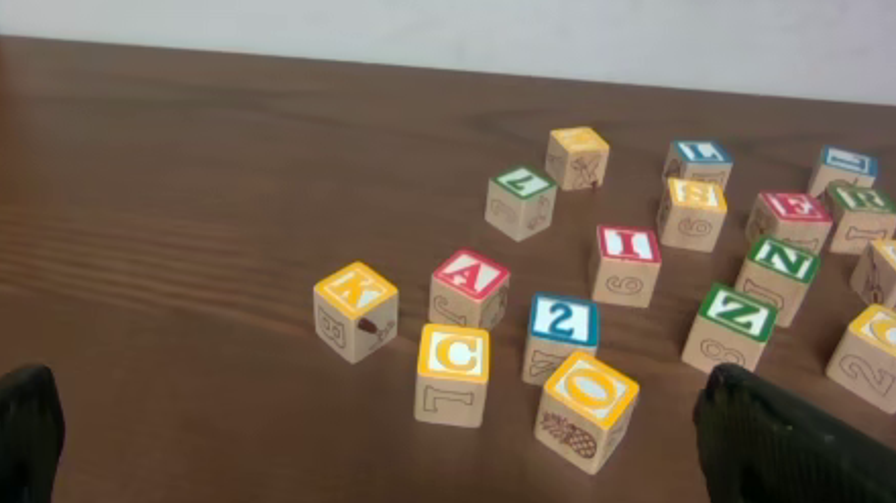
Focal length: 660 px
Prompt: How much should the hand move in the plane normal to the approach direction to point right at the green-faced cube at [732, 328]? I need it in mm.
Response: Right 161 mm, down 122 mm.

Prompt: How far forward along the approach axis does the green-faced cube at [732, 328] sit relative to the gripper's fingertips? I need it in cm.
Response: 16.3 cm.

